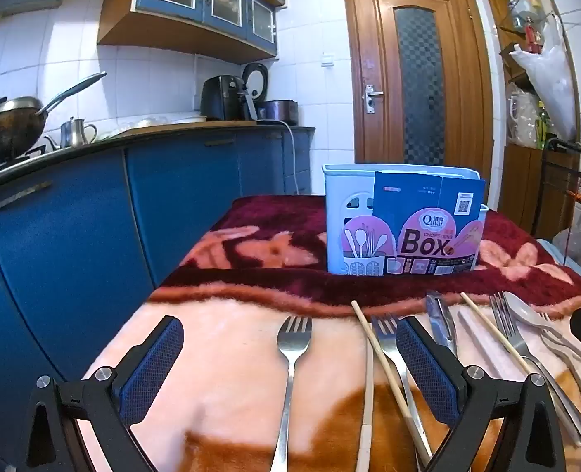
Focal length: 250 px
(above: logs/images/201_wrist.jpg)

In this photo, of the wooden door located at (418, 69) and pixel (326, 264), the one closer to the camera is pixel (326, 264).
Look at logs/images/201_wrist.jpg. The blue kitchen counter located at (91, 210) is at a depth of 443 mm.
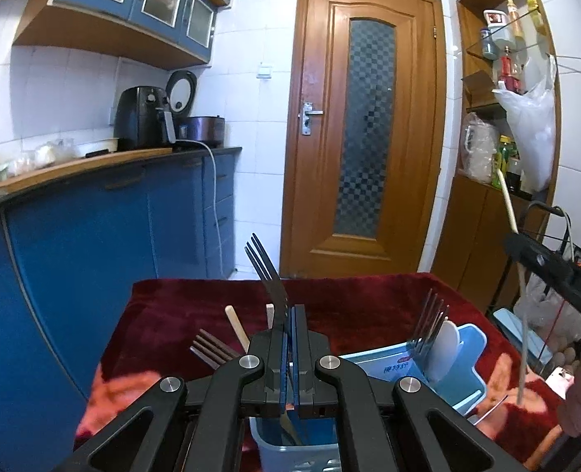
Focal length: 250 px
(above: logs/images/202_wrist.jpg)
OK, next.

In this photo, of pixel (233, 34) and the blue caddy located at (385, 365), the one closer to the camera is the blue caddy located at (385, 365).
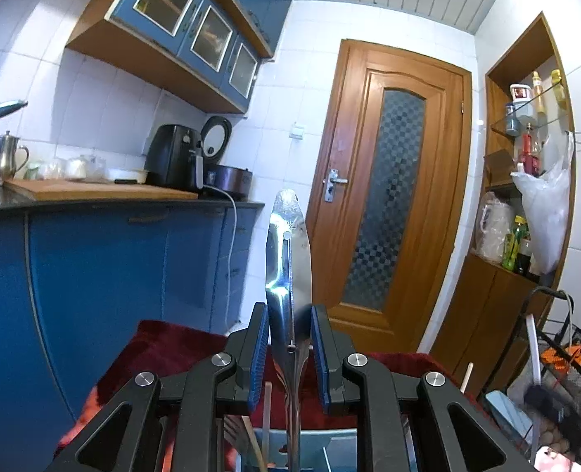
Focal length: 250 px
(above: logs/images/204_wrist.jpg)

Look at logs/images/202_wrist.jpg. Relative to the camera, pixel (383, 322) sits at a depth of 342 mm.
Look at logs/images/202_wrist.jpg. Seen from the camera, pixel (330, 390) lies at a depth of 67 mm.
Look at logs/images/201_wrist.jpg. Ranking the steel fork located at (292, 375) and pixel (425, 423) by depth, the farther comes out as the steel fork located at (292, 375).
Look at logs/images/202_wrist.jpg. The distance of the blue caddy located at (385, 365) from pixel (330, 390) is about 118 mm.
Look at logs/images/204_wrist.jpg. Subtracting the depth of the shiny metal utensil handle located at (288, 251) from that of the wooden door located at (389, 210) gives 1186 mm.
